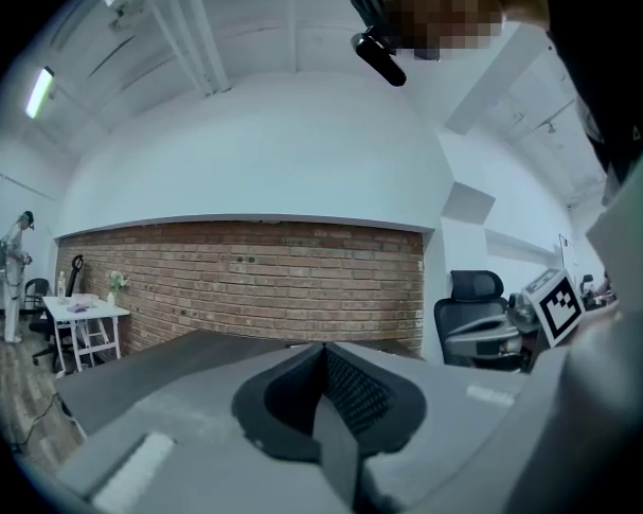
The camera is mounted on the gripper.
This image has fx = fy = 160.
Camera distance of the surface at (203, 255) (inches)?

Its depth is about 33.6 in.

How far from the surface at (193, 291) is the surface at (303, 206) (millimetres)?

I get 844 mm.

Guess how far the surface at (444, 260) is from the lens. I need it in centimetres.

Close to 75.1 cm.

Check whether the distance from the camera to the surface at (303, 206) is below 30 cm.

no

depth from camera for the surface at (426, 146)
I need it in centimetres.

The depth is 83.5 cm.

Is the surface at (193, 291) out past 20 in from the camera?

yes

